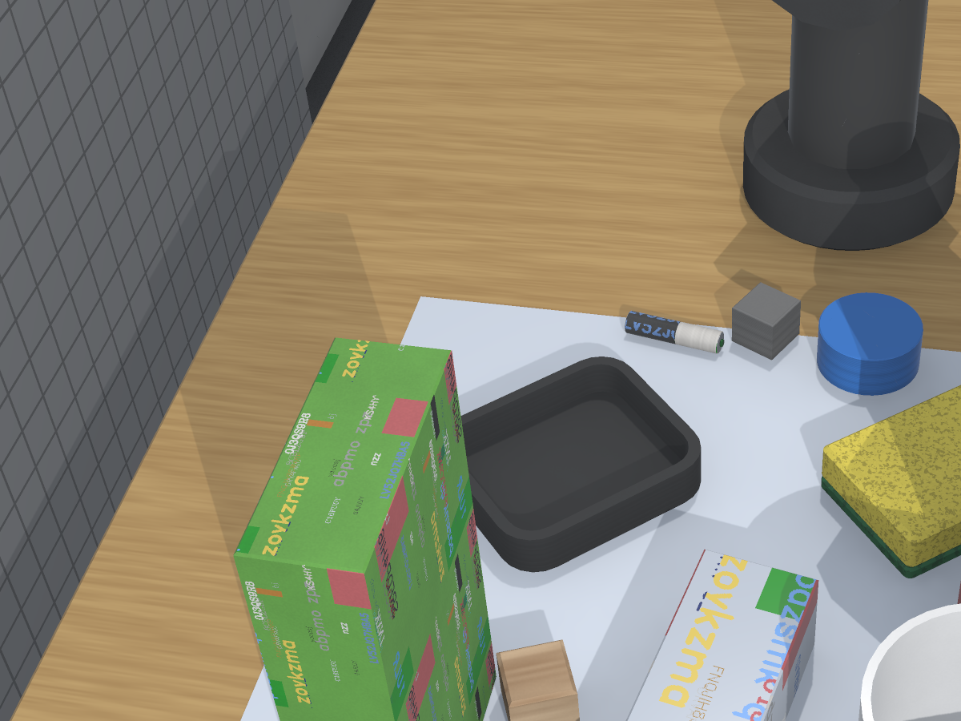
I want to know how far the block at 538,683 is from the camera. Report lengths in centimetres. Digits only.
Answer: 62.2
camera to the point at 778,587 distance pls
Report lengths in centimetres. Digits only.
Answer: 62.7
Estimate the camera's range to the box at 371,548. Report lengths in centimetres. Digits only.
Answer: 48.4
How far does the point at 286,102 lie from the point of view of this shot, in centimetres? Digits only.
Answer: 130.0
